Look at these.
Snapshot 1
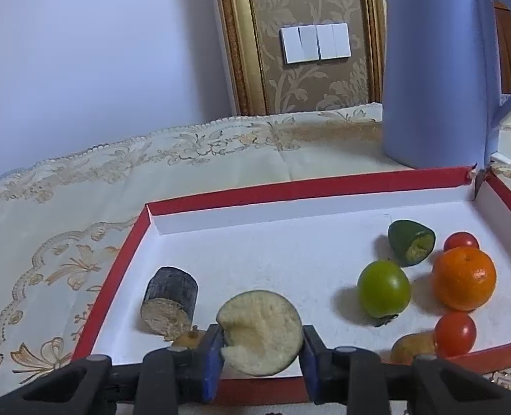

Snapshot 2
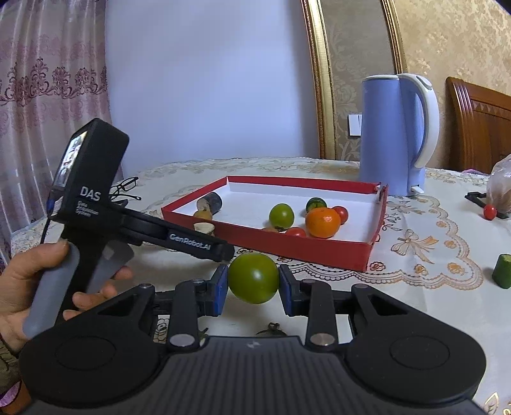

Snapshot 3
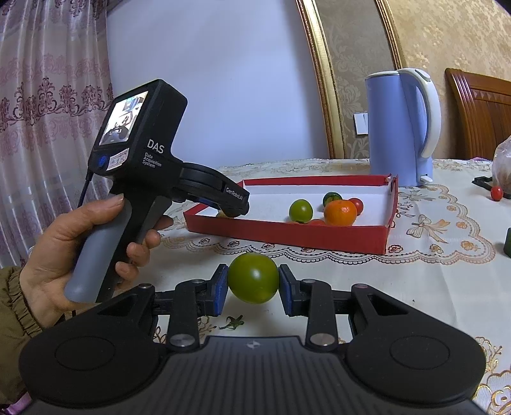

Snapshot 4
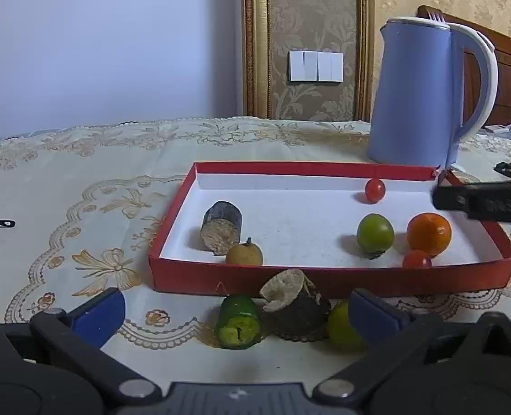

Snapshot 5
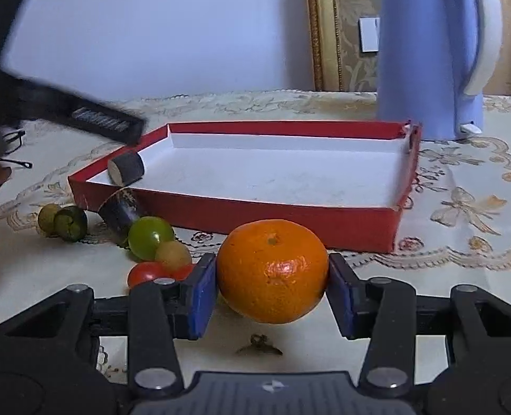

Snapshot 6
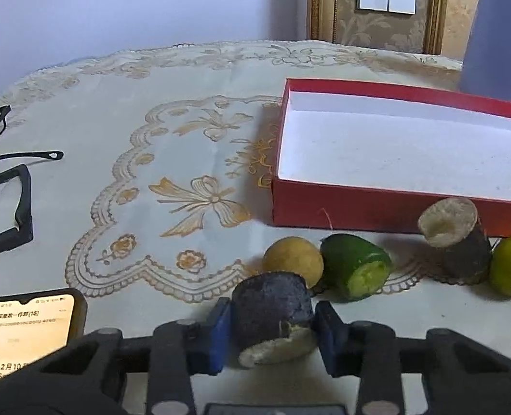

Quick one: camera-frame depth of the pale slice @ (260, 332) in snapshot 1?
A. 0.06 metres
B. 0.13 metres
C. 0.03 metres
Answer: B
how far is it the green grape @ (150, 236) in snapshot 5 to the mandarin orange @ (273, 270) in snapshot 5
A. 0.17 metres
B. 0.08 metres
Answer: A
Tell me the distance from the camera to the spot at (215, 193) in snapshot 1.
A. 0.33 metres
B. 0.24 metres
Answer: A
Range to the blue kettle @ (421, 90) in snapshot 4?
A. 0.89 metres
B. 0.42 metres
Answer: B
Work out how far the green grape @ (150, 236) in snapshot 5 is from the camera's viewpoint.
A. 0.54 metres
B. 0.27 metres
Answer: B
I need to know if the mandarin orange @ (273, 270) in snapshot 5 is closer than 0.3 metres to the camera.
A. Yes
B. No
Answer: A
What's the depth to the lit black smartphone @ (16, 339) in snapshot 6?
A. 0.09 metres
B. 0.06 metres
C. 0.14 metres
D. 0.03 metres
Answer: C
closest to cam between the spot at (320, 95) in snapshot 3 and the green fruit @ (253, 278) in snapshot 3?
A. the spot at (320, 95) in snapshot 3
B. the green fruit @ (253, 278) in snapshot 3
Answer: B
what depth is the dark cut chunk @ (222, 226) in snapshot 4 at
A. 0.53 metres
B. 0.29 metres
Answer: B
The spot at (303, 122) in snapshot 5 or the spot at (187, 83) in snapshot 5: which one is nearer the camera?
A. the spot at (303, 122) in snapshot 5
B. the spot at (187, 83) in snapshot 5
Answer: A
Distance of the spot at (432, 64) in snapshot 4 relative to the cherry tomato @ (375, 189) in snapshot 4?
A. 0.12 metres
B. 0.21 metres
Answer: B
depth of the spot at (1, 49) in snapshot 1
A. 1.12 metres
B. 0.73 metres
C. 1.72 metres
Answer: B
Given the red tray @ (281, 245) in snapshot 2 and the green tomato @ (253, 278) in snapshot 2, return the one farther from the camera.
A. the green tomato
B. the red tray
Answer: B
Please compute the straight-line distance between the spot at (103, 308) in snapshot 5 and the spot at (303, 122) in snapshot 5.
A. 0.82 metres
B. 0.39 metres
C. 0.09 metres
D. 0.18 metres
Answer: B
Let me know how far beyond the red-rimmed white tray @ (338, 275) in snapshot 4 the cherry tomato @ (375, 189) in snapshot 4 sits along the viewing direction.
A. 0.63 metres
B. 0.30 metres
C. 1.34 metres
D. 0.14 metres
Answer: D
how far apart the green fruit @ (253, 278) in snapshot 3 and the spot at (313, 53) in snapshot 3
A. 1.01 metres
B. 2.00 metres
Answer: A
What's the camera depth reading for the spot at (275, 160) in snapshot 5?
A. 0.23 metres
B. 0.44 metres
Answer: B
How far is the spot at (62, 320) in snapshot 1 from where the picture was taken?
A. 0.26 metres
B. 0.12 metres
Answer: A
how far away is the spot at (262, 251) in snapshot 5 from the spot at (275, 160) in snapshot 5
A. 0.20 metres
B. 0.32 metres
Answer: B
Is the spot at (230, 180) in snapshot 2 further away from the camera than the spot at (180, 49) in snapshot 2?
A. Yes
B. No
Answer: B
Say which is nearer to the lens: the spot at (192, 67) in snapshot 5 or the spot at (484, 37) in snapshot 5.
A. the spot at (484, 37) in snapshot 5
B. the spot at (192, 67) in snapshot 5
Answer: A
